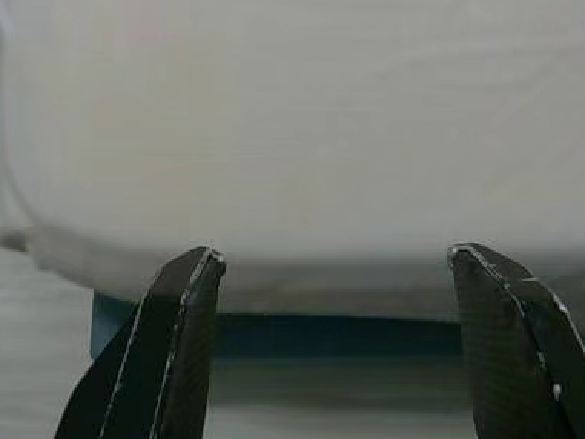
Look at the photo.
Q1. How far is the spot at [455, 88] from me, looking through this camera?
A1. 11.7 in

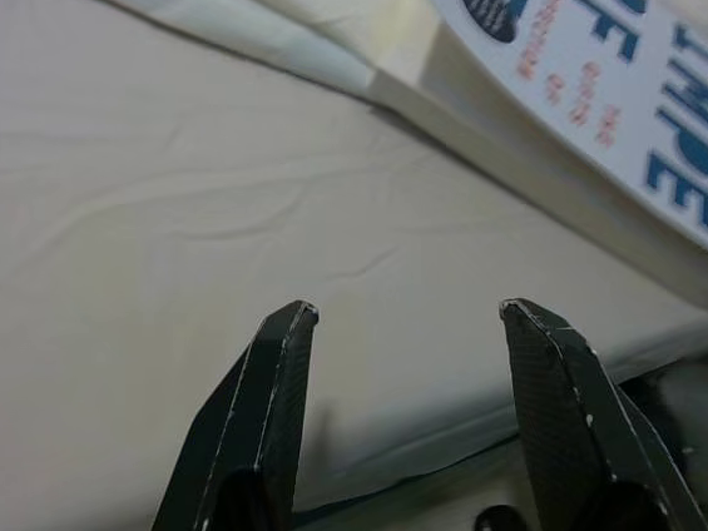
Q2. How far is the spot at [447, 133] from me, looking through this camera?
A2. 8.8 in

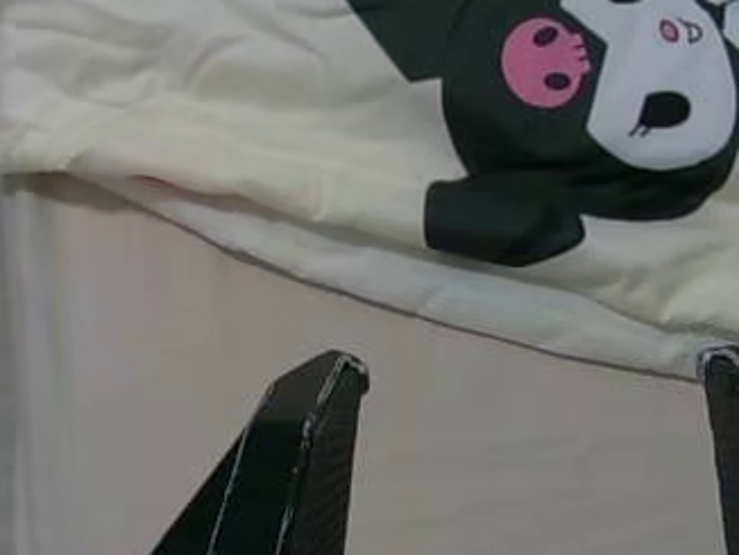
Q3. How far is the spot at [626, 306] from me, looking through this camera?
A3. 15.1 in

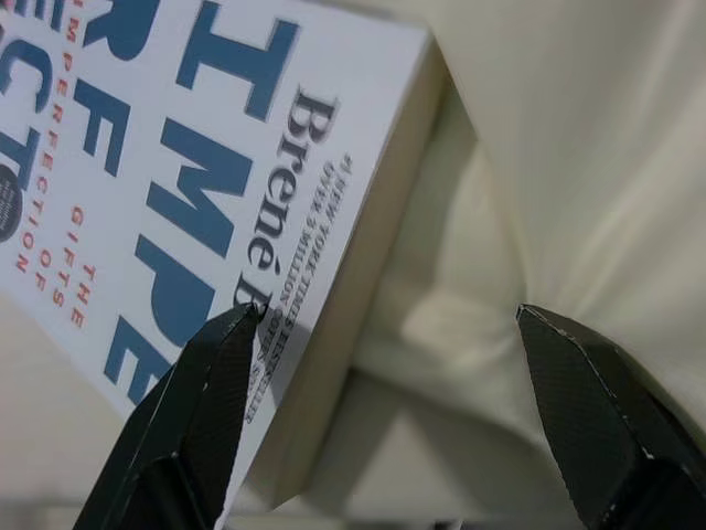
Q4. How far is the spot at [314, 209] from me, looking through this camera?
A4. 4.1 in

